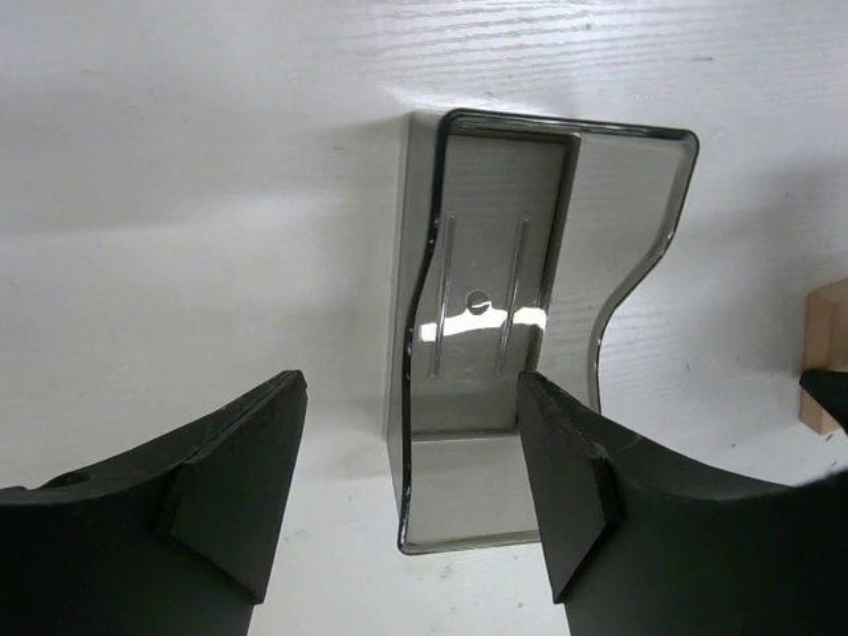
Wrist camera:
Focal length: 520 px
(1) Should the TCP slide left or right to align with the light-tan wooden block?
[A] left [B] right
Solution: B
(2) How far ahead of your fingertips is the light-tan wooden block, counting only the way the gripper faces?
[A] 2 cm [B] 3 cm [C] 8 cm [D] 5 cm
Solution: C
